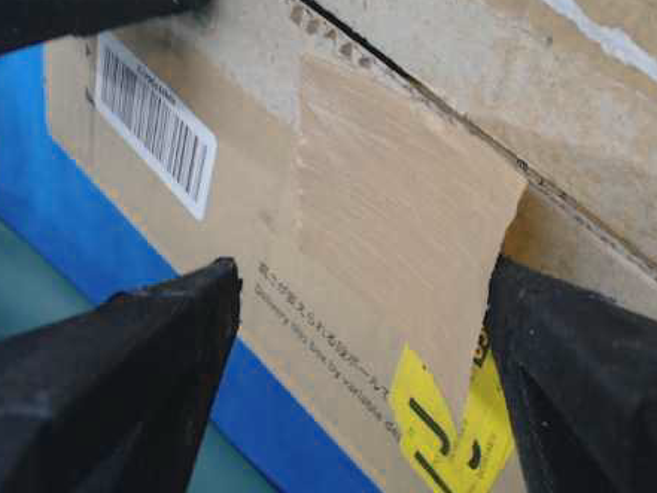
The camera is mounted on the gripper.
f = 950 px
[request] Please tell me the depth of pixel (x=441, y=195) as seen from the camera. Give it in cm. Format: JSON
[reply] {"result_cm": 19.2}
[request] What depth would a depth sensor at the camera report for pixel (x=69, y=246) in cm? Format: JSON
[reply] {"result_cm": 60.8}
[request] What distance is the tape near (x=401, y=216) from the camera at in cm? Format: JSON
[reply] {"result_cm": 20.6}
